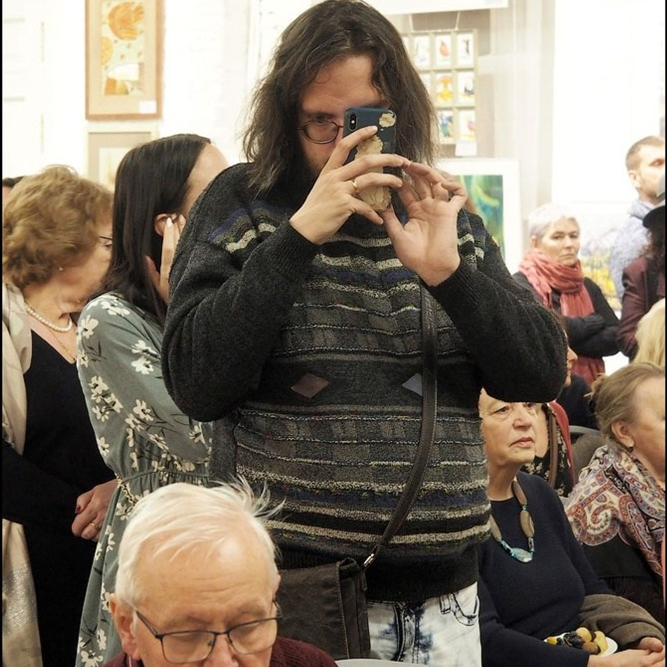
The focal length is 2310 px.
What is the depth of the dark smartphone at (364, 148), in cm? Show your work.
Edge pixels: (379, 108), (376, 211)
Actual size across the line of sight ≈ 14.7 cm
Size in pixels = √((379 − 376)² + (211 − 108)²) = 103 px
Distance = focal length × actual size / size in pixels = 2310 × 14.7 / 103 = 329.7 cm
